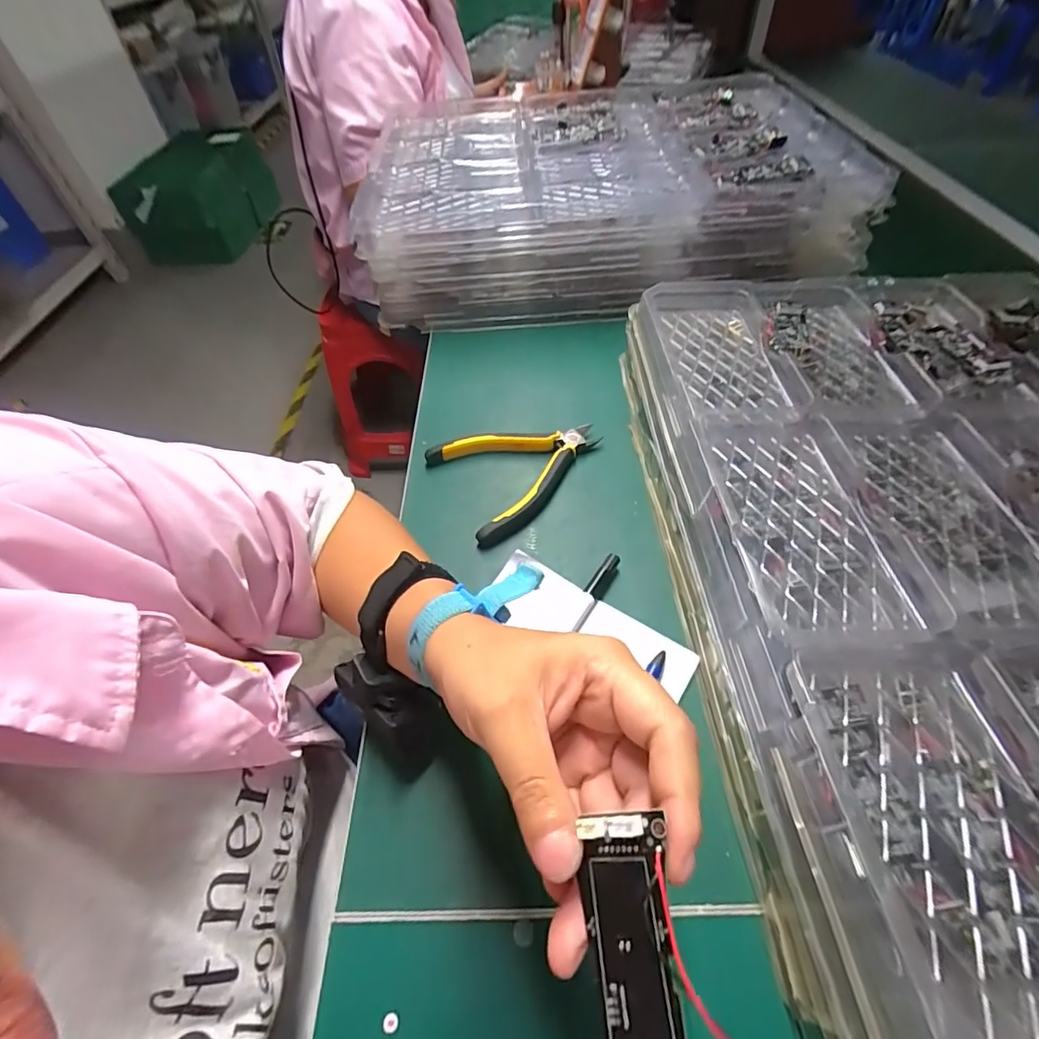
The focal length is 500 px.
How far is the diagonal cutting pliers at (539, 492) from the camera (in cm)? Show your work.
Opposite edges: (424, 457), (599, 438)
True span parallel to the image plane ≈ 14.7 cm
Span in pixels = √((599 - 424)² + (457 - 438)²) = 176 px
Depth = focal length · true span / span in pixels = 500 · 14.7 / 176 = 41.8 cm
